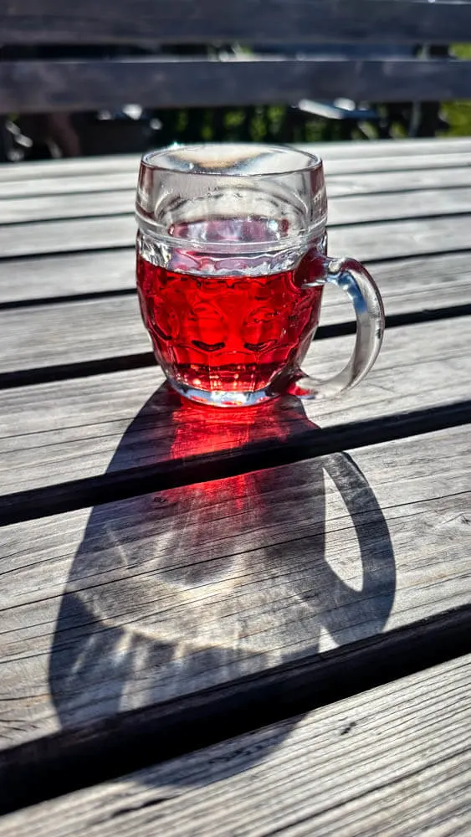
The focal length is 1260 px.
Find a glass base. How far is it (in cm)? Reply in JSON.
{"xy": [222, 396], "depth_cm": 57.8}
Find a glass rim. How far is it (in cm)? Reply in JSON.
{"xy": [249, 146], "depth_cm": 59.5}
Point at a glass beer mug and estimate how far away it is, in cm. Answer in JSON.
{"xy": [243, 272], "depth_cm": 54.6}
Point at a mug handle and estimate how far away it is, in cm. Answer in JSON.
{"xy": [365, 328], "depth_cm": 55.5}
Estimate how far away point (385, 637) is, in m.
0.467
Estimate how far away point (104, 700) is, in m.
0.438
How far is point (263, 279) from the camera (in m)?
0.547
